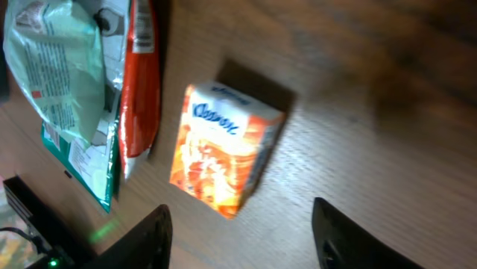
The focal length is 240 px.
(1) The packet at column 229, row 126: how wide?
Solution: Roughly 5.3 centimetres.
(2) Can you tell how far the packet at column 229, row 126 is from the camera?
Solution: Roughly 12.9 centimetres.
